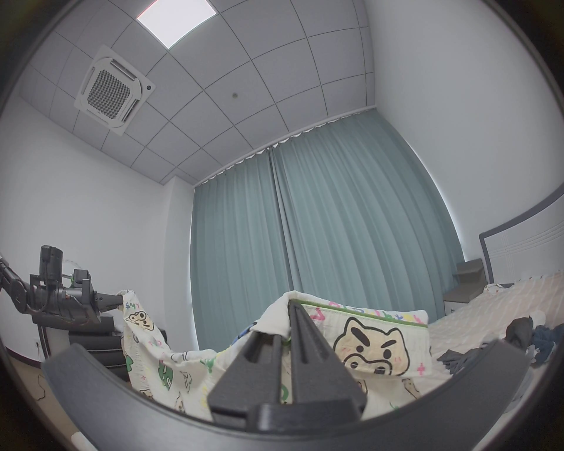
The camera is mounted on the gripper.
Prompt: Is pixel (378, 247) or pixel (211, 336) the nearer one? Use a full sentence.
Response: Between pixel (378, 247) and pixel (211, 336), the one more in the foreground is pixel (378, 247).

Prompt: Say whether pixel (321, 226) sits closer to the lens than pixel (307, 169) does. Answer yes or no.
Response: yes

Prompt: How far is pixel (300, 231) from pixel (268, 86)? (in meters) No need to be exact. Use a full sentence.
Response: The direct distance between pixel (300, 231) and pixel (268, 86) works out to 1.7 m.

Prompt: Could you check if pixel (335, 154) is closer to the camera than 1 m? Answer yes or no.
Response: no

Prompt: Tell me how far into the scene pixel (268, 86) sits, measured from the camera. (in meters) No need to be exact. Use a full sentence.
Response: Looking through the camera, pixel (268, 86) is about 1.4 m away.

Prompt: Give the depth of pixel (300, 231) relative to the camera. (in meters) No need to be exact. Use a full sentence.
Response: The estimated depth of pixel (300, 231) from the camera is 1.6 m.

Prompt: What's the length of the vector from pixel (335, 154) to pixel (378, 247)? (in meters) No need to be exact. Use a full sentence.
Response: Pixel (335, 154) and pixel (378, 247) sit about 1.2 m from each other.

